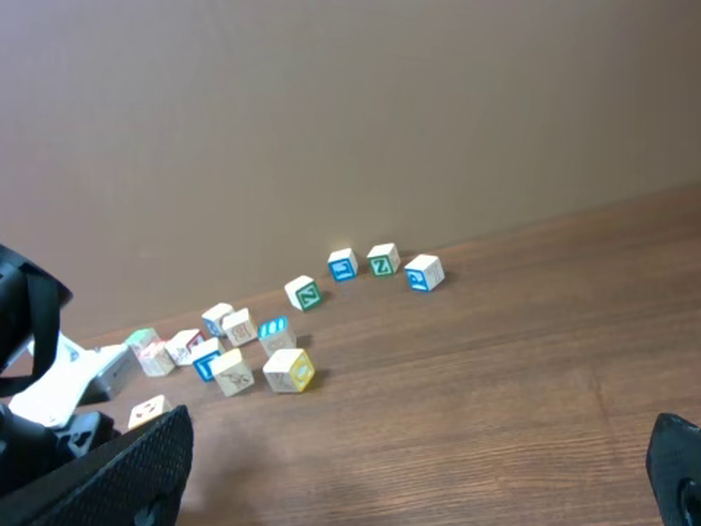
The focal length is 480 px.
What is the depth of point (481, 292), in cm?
50.2
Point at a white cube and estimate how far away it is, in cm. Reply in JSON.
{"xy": [422, 269], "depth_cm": 52.7}
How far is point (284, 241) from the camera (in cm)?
64.8
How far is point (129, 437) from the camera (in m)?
0.078
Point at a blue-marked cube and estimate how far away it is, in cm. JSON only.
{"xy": [342, 262], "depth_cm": 62.0}
